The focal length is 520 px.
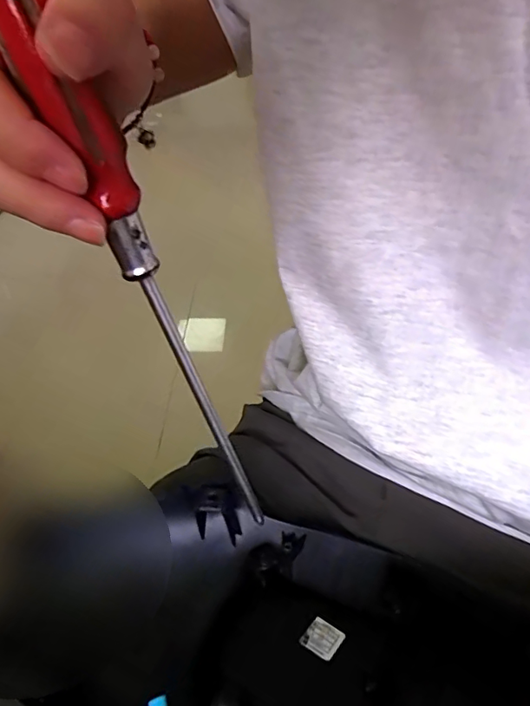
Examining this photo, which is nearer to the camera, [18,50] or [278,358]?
[18,50]

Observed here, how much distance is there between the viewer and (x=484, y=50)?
0.525 ft

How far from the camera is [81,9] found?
13.8cm

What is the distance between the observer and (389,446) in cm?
24.0

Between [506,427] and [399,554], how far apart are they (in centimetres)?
10.8

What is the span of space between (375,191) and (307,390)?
159mm

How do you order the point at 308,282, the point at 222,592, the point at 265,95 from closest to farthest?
the point at 265,95
the point at 308,282
the point at 222,592

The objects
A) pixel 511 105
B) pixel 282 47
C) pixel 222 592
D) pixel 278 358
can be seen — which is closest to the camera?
pixel 511 105

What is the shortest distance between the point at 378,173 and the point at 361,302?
5.7cm

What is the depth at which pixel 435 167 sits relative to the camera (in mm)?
198

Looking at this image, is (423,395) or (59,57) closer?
(59,57)

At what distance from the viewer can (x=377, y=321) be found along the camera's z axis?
0.779 feet

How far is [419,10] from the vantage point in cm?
17.0

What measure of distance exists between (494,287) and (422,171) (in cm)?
5.5

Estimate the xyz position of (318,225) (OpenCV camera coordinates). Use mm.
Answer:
(24, -57, 228)

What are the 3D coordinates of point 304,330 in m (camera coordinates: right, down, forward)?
(0.020, -0.012, 0.262)

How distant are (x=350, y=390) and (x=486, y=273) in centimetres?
8.1

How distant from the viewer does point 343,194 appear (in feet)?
0.72

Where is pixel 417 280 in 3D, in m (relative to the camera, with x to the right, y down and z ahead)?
(0.067, -0.032, 0.227)

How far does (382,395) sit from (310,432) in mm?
112

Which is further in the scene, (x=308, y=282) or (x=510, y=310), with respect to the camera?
(x=308, y=282)

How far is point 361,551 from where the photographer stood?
11.94 inches

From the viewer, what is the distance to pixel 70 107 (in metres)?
0.16
